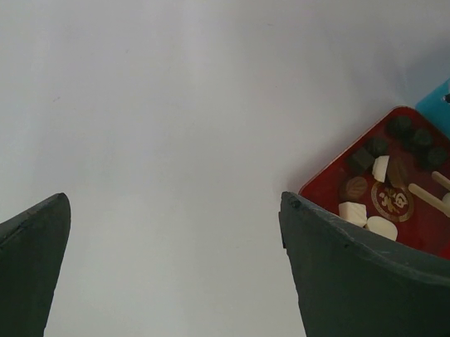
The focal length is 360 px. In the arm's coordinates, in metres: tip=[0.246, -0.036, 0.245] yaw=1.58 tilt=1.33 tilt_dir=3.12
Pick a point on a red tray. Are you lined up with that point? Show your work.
Red tray: pixel (431, 232)
Where the gripper would land, going straight down: (149, 275)
Offset right in the image ≈ 0.330 m
Offset up in the image ≈ 0.051 m
Image right, in the arm's axes = (cos(yaw), sin(yaw)) = (cos(1.58), sin(1.58)) = (-0.009, 1.000)
Image up, in the arm's axes = (-sin(yaw), cos(yaw)) = (-1.000, -0.009)
Move = offset right × image right + offset up × image up = 0.330 × (-0.009, 1.000) + 0.051 × (-1.000, -0.009) = (-0.054, 0.330) m
Target = tip + move = (0.246, -0.036) + (-0.054, 0.330) = (0.192, 0.294) m
Length of the move = √((-0.054)² + 0.330²) = 0.334 m
Lined up (within 0.02 m)? 0.334 ≥ 0.02, so no
